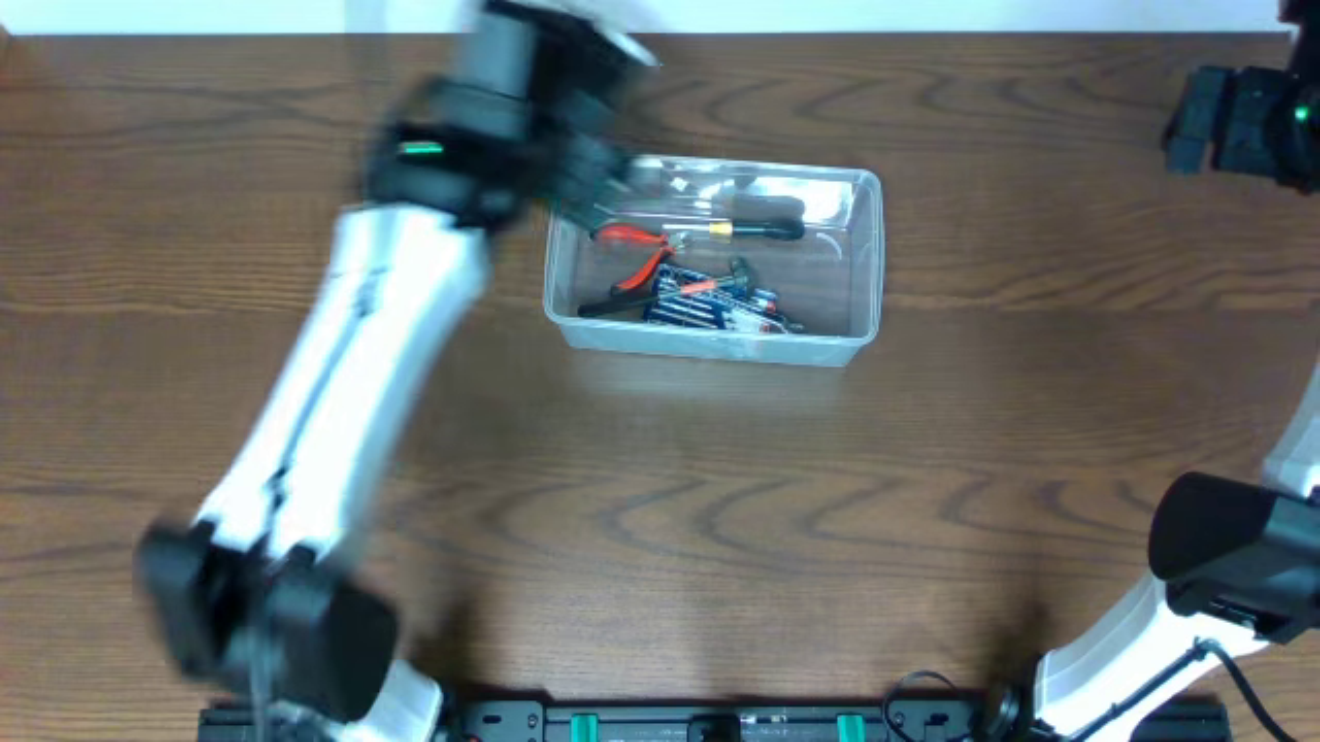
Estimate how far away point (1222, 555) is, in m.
0.454
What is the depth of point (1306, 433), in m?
0.448
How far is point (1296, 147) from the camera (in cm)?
56.4
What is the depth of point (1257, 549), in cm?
43.4
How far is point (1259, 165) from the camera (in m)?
0.598
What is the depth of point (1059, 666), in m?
0.669
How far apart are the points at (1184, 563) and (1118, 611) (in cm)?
12.9
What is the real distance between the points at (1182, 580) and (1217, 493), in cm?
5.2
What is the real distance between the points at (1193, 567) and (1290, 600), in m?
0.056
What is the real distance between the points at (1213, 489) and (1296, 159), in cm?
23.5
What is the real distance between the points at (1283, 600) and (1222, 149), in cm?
28.6
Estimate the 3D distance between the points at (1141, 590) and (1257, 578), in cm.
11.5
